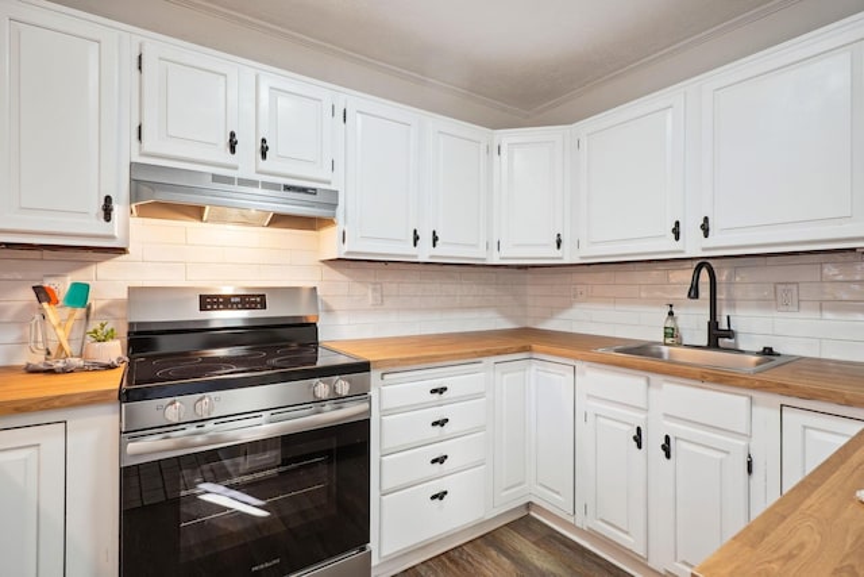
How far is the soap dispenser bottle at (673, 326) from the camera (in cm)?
228.5
